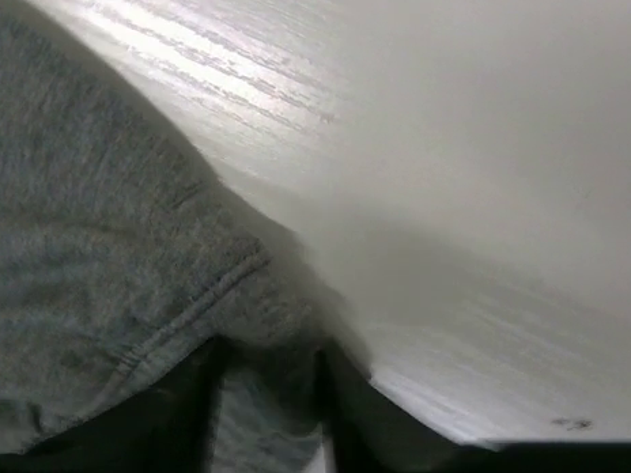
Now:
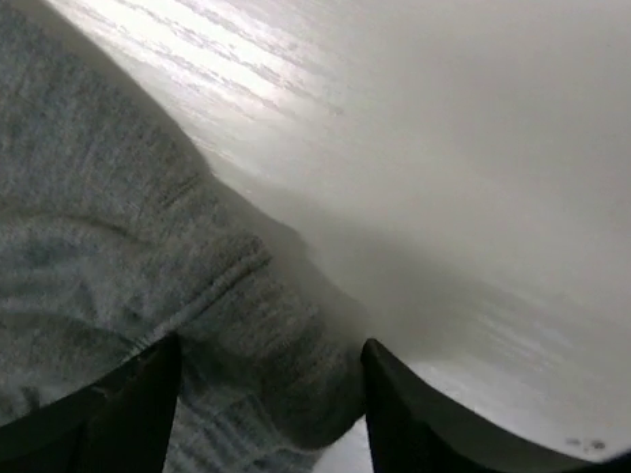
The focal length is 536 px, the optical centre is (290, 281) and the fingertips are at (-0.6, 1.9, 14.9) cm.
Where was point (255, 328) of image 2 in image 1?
[257, 322]
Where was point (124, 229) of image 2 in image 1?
[134, 231]
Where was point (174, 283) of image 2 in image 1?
[185, 278]
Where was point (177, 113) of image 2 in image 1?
[182, 124]
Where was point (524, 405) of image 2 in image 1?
[509, 387]
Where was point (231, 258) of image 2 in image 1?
[237, 257]
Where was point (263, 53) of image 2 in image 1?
[259, 68]
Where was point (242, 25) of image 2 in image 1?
[240, 43]
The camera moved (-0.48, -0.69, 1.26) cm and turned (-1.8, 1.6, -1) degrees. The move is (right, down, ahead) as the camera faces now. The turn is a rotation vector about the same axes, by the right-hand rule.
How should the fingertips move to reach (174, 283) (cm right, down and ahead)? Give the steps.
In image 1: (185, 278)
Lens distortion: small
With the camera's turn undone = (185, 278) rotated by (1.8, -1.6, 1) degrees = (170, 259)
Parallax in y = 259 - 283 = -24 px
Pixels from centre = 259 - 281 = -22 px
Depth = (focal length * move down - pixels from centre * move ahead) / parallax = (536 * (-0.69) - (-22) * 1.26) / (-24) = (-369.84 - (-27.72)) / (-24) = -342.12 / (-24) = 14.3 cm
Right of the camera = (x - centre x) * depth / focal length = (174 - 290) * 14.3 / 536 = -3.1 cm
Down from the camera = (y - centre y) * depth / focal length = (283 - 281) * 14.3 / 536 = 0.1 cm
From the fingertips = (right, down, depth) - fingertips = (-3.1, 0.1, 14.3) - (-0.6, 1.9, 14.9) = (-2.5, -1.8, -0.6) cm
Between the fingers? maybe
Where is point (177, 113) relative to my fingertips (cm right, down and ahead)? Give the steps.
In image 1: (182, 124)
Lens distortion: small
With the camera's turn undone = (182, 124) rotated by (1.8, -1.6, 1) degrees = (168, 102)
Parallax in y = 102 - 113 = -11 px
Pixels from centre = 102 - 281 = -179 px
Depth = (focal length * move down - pixels from centre * move ahead) / parallax = (536 * (-0.69) - (-179) * 1.26) / (-11) = (-369.84 - (-225.54)) / (-11) = -144.3 / (-11) = 13.1 cm
Right of the camera = (x - centre x) * depth / focal length = (177 - 290) * 13.1 / 536 = -2.8 cm
Down from the camera = (y - centre y) * depth / focal length = (113 - 281) * 13.1 / 536 = -4.1 cm
From the fingertips = (right, down, depth) - fingertips = (-2.8, -4.1, 13.1) - (-0.6, 1.9, 14.9) = (-2.2, -6.0, -1.8) cm
Between the fingers? no
